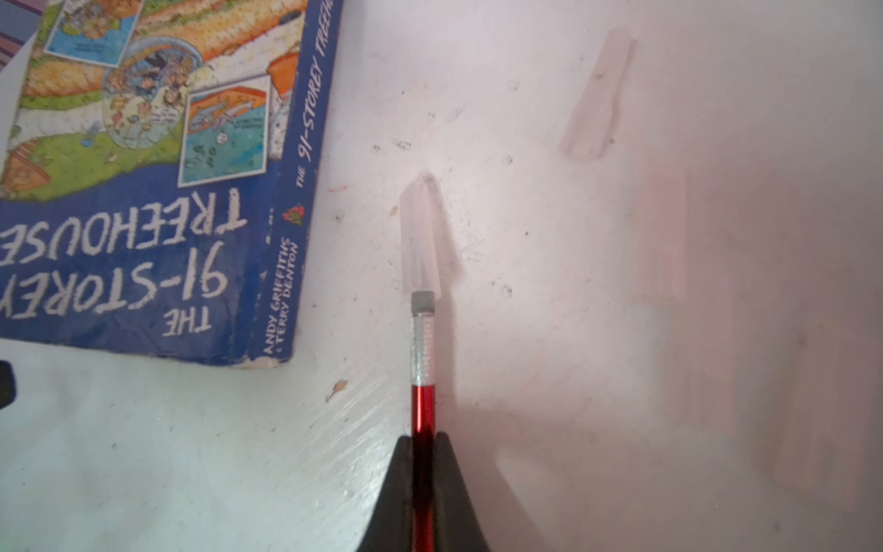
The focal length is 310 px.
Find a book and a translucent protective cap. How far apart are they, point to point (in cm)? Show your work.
Book: at (163, 148), depth ≈ 12.3 cm
Translucent protective cap: at (415, 209), depth ≈ 11.9 cm
Difference in the image plane ≈ 10.3 cm
Depth difference = 12.3 − 11.9 = 0.4 cm
Straight-line distance = √(difference in the image plane² + depth difference²) = √(10.3² + 0.4²) = 10.3 cm
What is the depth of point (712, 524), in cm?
8.3
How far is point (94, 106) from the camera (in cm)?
13.2
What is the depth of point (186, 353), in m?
0.104
